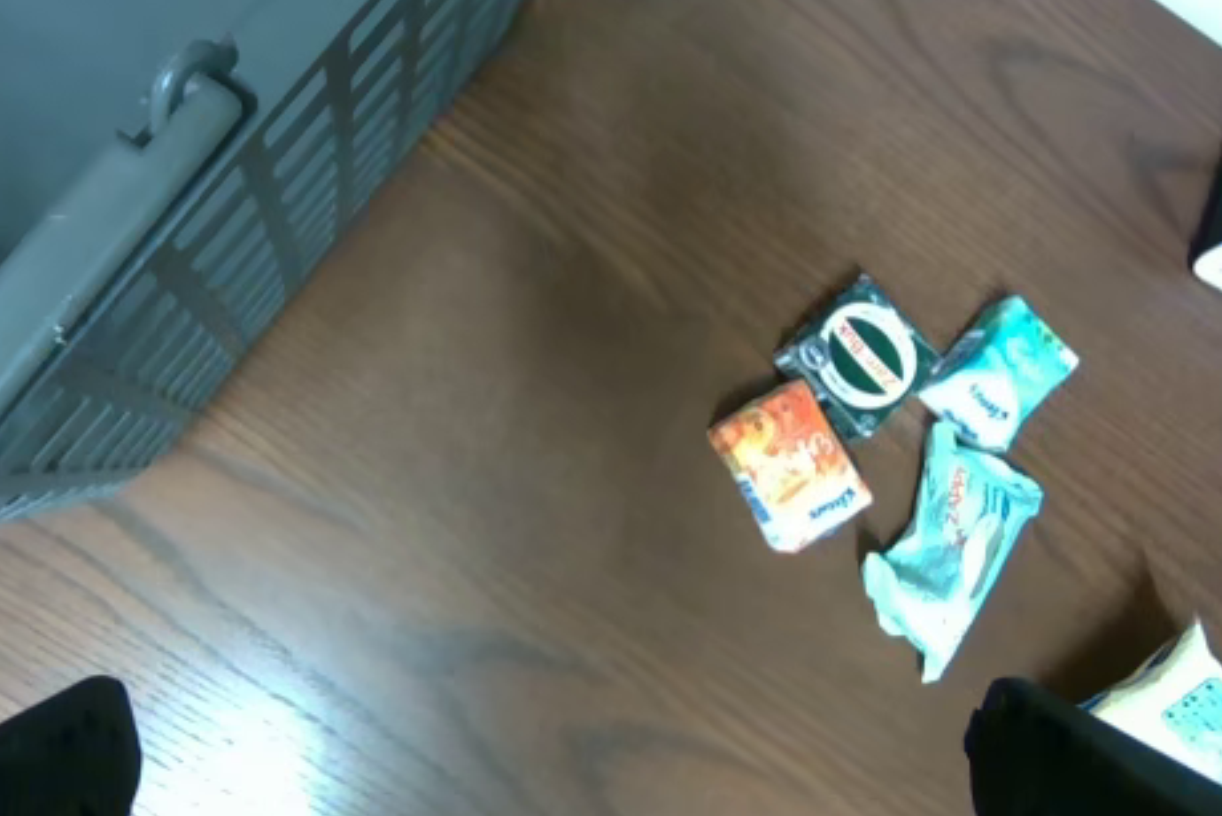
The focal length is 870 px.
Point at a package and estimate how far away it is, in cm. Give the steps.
Location: (931, 578)
Edge pixels: (891, 630), (993, 456)
Size in pixels = sqrt((993 - 891)^2 + (630 - 456)^2) = 202 px
Real size: about 10.7 cm
Depth = focal length * real size / size in pixels = 870 * 10.7 / 202 = 46.1 cm
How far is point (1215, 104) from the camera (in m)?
0.533
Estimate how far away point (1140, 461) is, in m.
0.495
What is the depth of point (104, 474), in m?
0.326
